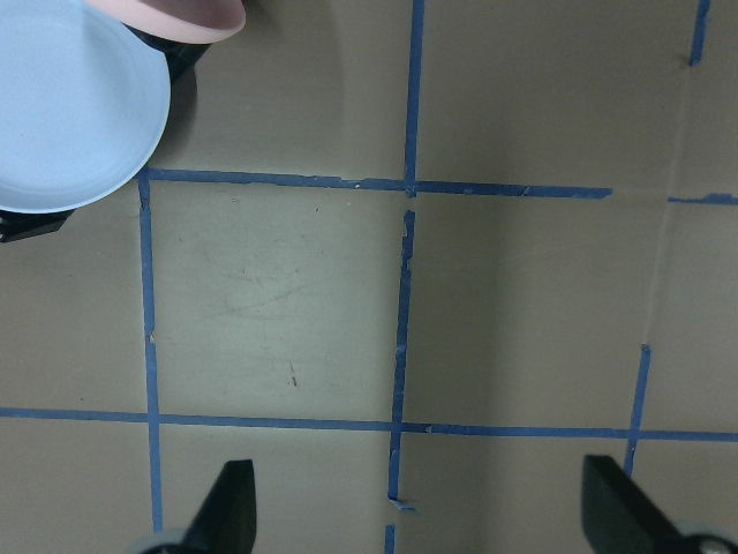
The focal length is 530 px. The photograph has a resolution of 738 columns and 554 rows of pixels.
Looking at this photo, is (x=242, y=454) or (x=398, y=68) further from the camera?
(x=242, y=454)

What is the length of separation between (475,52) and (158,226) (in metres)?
0.325

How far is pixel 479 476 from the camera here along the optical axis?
553 mm

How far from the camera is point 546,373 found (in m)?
0.528

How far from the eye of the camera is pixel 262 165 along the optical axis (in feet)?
1.581

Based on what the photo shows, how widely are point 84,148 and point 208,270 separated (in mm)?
147

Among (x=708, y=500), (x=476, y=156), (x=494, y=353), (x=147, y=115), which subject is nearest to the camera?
(x=147, y=115)

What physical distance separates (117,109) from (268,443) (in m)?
0.343

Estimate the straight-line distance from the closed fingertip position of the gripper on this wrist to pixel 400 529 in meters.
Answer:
0.457

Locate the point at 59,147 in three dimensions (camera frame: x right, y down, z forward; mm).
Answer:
(-269, -110, 455)

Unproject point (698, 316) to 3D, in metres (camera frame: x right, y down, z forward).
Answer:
(0.314, 0.039, 0.515)

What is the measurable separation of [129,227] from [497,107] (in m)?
0.352

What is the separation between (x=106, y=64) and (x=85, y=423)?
1.129ft

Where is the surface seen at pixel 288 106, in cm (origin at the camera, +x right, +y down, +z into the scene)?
(-7.5, -14.9, 47.1)

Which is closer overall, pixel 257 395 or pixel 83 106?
pixel 83 106

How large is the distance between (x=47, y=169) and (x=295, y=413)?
1.033 feet

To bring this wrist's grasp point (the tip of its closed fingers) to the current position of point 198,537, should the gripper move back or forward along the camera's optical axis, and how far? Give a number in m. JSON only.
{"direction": "back", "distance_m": 0.049}

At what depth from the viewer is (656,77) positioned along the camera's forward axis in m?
0.465

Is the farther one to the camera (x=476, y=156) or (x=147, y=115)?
(x=476, y=156)

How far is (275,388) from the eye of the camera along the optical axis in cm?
52.9

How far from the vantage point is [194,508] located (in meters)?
0.558

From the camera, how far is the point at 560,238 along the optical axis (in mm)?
497

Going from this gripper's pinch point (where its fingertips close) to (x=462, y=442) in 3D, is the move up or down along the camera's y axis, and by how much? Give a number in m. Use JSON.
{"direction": "down", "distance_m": 0.111}

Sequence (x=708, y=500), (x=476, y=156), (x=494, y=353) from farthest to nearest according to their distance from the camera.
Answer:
(x=708, y=500) → (x=494, y=353) → (x=476, y=156)

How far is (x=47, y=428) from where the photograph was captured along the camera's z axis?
1.760ft

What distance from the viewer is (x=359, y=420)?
1.764 ft

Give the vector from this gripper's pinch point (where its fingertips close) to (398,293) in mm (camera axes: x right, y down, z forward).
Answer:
(11, -42, 349)
